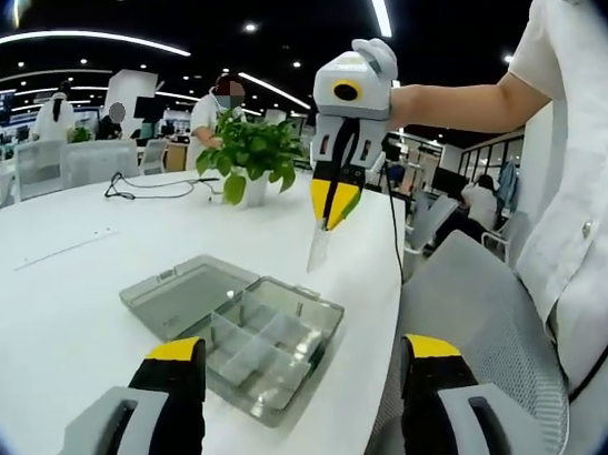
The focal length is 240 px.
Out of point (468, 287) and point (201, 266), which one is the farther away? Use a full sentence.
Comparing point (201, 266) and point (468, 287), the more distant object is point (201, 266).
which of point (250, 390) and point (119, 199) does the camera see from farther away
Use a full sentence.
Given point (250, 390) and point (119, 199), the farther one from the lens is point (119, 199).
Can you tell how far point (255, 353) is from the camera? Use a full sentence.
The camera's distance to point (255, 353) comes out to 192 mm.
